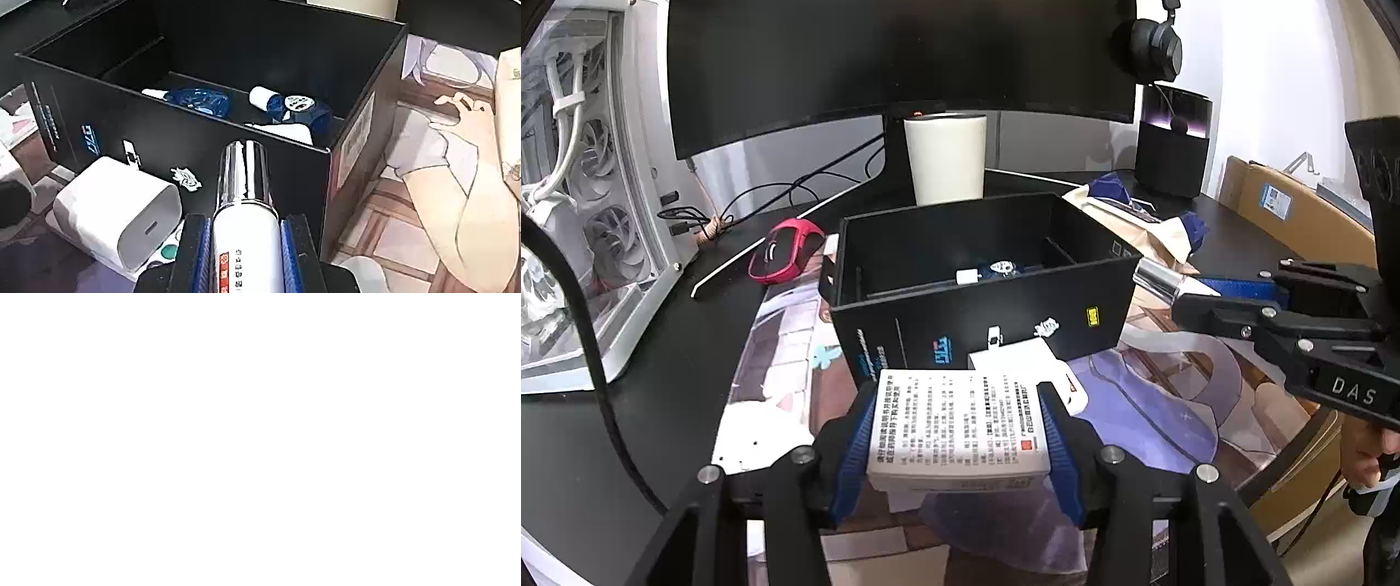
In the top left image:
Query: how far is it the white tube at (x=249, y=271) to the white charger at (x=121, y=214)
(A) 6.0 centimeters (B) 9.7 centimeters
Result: B
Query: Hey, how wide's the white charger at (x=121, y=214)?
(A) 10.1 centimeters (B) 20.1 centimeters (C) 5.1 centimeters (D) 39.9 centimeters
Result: C
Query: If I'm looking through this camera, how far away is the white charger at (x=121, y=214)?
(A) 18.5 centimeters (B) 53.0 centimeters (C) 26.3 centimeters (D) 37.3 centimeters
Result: A
